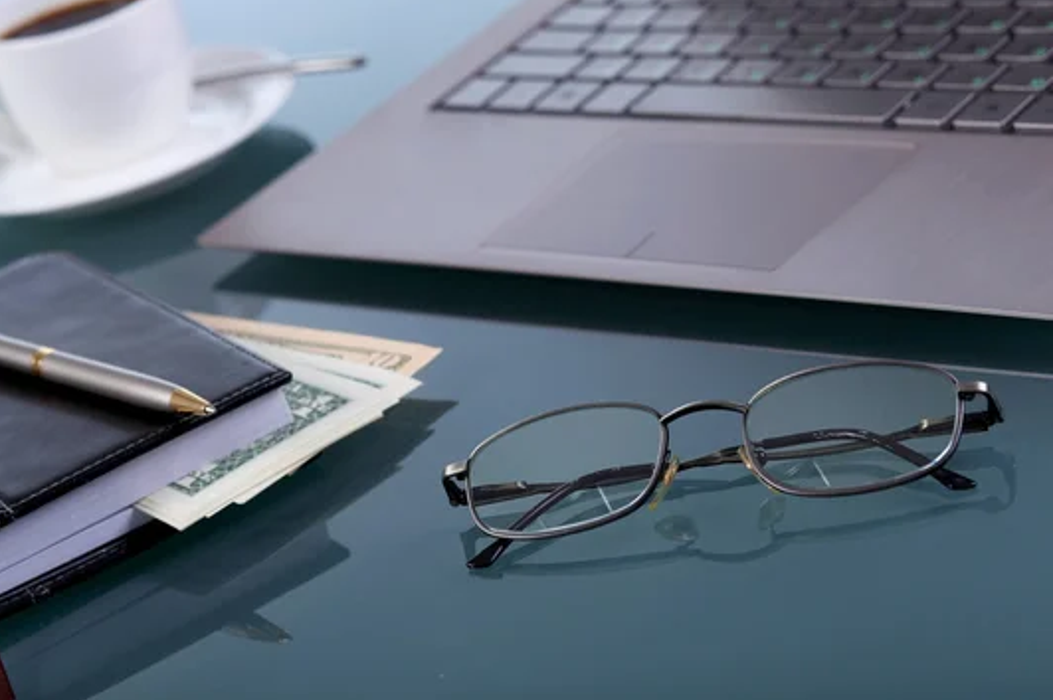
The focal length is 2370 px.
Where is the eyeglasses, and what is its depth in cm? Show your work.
Position in the image: (772, 447)
Edge pixels: (448, 491), (998, 404)
Apparent size = sqrt((998 - 448)^2 + (491 - 404)^2) = 557 px
Actual size ≈ 14.8 cm
Depth = focal length * actual size / apparent size = 2370 * 14.8 / 557 = 63.0 cm
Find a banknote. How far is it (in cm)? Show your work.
Position in the image: (327, 343)
Edge pixels: (189, 315), (430, 360)
Apparent size = sqrt((430 - 189)^2 + (360 - 315)^2) = 245 px
Actual size ≈ 7.4 cm
Depth = focal length * actual size / apparent size = 2370 * 7.4 / 245 = 71.6 cm
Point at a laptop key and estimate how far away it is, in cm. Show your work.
Position in the image: (770, 103)
Edge pixels: (636, 103), (899, 105)
Apparent size = sqrt((899 - 636)^2 + (105 - 103)^2) = 263 px
Actual size ≈ 8.5 cm
Depth = focal length * actual size / apparent size = 2370 * 8.5 / 263 = 76.6 cm
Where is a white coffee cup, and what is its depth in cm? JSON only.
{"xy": [80, 70], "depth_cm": 81.4}
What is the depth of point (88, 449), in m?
0.629
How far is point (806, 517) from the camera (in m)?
0.614
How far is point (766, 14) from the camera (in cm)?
82.7
